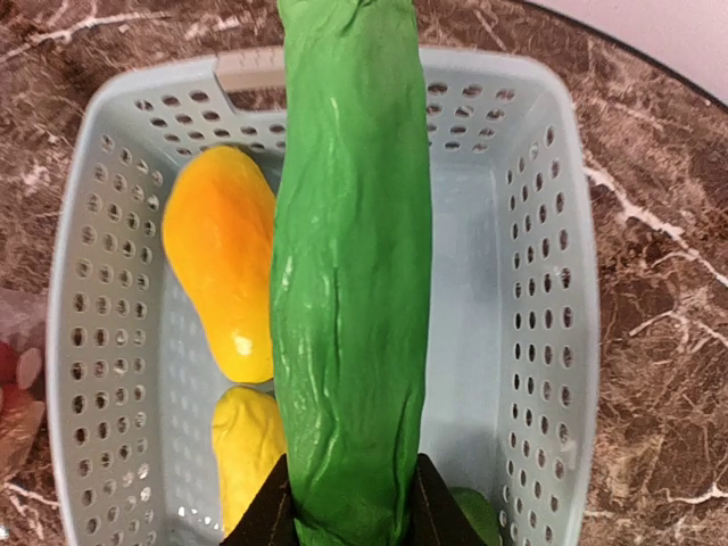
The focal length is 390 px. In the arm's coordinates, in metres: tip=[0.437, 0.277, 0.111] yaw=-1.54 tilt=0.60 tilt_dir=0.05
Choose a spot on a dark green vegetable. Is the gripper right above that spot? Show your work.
Dark green vegetable: at (353, 247)
Going straight down, the gripper lands at: (354, 471)
Error right in the image ≈ 0.001 m
Error up in the image ≈ 0.051 m
Image right, in the arm's axes = (cos(yaw), sin(yaw)) = (cos(-1.54), sin(-1.54)) = (0.031, -1.000)
Image up, in the arm's axes = (-sin(yaw), cos(yaw)) = (1.000, 0.031)
Move = error right * image right + error up * image up = 0.001 * (0.031, -1.000) + 0.051 * (1.000, 0.031) = (0.051, 0.001) m
Target = tip + move = (0.437, 0.277) + (0.051, 0.001) = (0.488, 0.278) m
Length of the move = sqrt(0.051^2 + 0.001^2) = 0.051 m
Lined up (within 0.02 m)? 0.051 >= 0.02, so no
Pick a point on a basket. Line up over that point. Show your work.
Basket: at (138, 383)
Going straight down, the gripper lands at: (354, 471)
Error right in the image ≈ -0.116 m
Error up in the image ≈ 0.007 m
Image right, in the arm's axes = (cos(yaw), sin(yaw)) = (cos(-1.54), sin(-1.54)) = (0.031, -1.000)
Image up, in the arm's axes = (-sin(yaw), cos(yaw)) = (1.000, 0.031)
Move = error right * image right + error up * image up = -0.116 * (0.031, -1.000) + 0.007 * (1.000, 0.031) = (0.003, 0.116) m
Target = tip + move = (0.437, 0.277) + (0.003, 0.116) = (0.440, 0.393) m
Length of the move = sqrt(0.003^2 + 0.116^2) = 0.116 m
Lined up before moving (within 0.02 m)? 0.116 >= 0.02, so no
